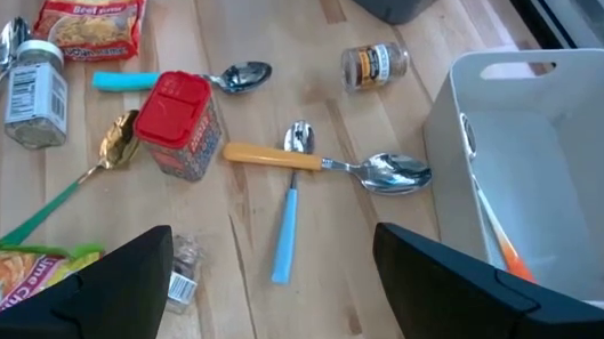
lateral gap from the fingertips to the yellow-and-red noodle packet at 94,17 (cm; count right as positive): -18
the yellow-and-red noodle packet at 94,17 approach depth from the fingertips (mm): 349
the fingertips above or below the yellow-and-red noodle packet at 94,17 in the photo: below
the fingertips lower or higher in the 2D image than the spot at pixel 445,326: higher
